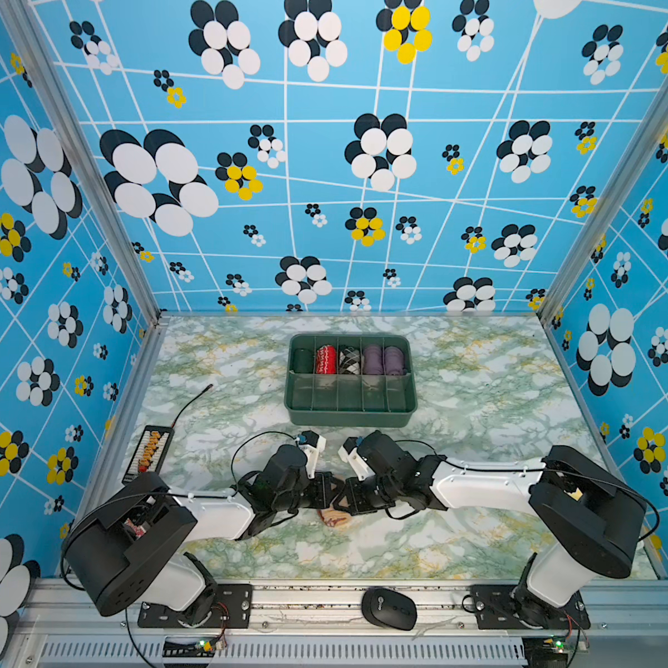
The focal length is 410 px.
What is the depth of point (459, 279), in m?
1.179
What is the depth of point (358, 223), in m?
1.046
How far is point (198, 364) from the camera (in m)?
1.113
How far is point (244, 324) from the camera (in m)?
1.210
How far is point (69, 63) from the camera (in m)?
0.769
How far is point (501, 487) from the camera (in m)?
0.532
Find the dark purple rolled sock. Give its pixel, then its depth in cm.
(393, 355), 104.6 cm
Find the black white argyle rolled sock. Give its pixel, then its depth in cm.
(349, 357), 104.4 cm
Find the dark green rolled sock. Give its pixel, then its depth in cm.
(303, 359), 105.0 cm
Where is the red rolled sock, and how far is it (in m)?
(327, 355), 1.049 m
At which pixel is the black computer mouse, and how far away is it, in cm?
(382, 607), 72.7 cm
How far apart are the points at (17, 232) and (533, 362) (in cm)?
120.3
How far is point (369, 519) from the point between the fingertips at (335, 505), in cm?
7.6
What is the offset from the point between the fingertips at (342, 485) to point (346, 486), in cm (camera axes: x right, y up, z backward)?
0.3, 3.0, 9.4
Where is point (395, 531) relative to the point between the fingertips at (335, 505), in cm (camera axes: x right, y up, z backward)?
12.1, -4.8, 1.4
